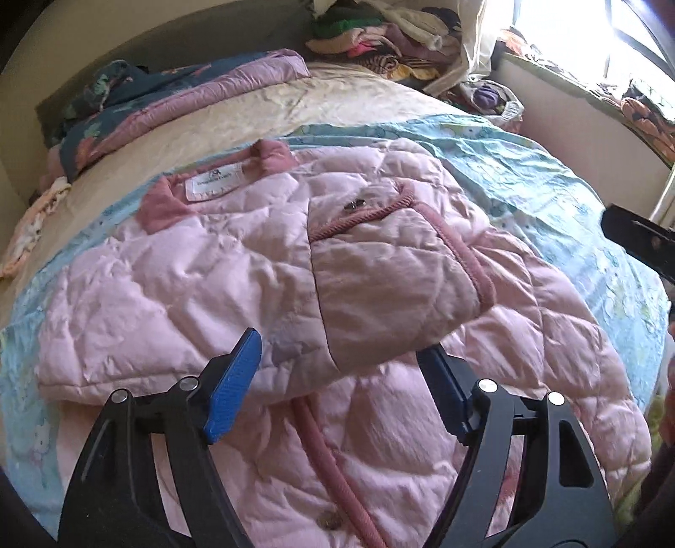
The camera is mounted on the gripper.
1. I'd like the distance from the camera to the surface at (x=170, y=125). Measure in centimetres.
The surface at (x=170, y=125) sits 69.7cm from the camera.
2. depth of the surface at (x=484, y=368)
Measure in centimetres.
Along the camera's viewing axis, the surface at (x=484, y=368) is 14.8cm out.
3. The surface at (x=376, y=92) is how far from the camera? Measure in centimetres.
Measured from the camera, the surface at (x=376, y=92) is 66.5cm away.
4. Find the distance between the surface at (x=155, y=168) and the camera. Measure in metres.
The surface at (x=155, y=168) sits 0.464m from the camera.
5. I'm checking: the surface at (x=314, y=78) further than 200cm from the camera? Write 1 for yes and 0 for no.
0
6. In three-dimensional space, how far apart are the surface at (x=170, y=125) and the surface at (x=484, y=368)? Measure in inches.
distance from the surface at (x=170, y=125) to the surface at (x=484, y=368) is roughly 42.3in
